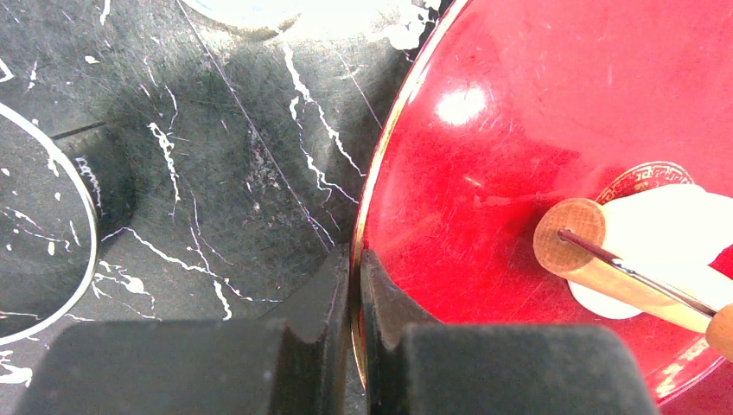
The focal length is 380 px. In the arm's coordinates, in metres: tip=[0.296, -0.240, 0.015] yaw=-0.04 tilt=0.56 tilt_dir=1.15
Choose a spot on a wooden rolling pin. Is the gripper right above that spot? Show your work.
Wooden rolling pin: pixel (578, 218)
Spot straight below the gripper: (353, 254)
Gap right in the image ~ 0.091 m
Gap up in the image ~ 0.014 m
Image right, in the arm's axes = (cos(yaw), sin(yaw)) = (cos(-0.04), sin(-0.04)) = (0.999, -0.040)
Image up, in the arm's axes = (-sin(yaw), cos(yaw)) = (0.040, 0.999)
Move = gap right * image right + gap up * image up = 0.091 * (0.999, -0.040) + 0.014 * (0.040, 0.999) = (0.091, 0.010) m
Target = tip + move = (0.296, -0.240) + (0.091, 0.010) = (0.387, -0.230) m
Distance to move = sqrt(0.091**2 + 0.010**2) = 0.092 m
Lined up (within 0.02 m)? 0.092 >= 0.02, so no
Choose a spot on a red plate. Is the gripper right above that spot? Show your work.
Red plate: pixel (564, 103)
Spot straight below the gripper: (353, 254)
Gap right in the image ~ 0.086 m
Gap up in the image ~ 0.057 m
Image right, in the arm's axes = (cos(yaw), sin(yaw)) = (cos(-0.04), sin(-0.04)) = (0.999, -0.040)
Image up, in the arm's axes = (-sin(yaw), cos(yaw)) = (0.040, 0.999)
Move = gap right * image right + gap up * image up = 0.086 * (0.999, -0.040) + 0.057 * (0.040, 0.999) = (0.088, 0.054) m
Target = tip + move = (0.296, -0.240) + (0.088, 0.054) = (0.384, -0.186) m
Distance to move = sqrt(0.088**2 + 0.054**2) = 0.103 m
Lined up (within 0.02 m)? 0.103 >= 0.02, so no
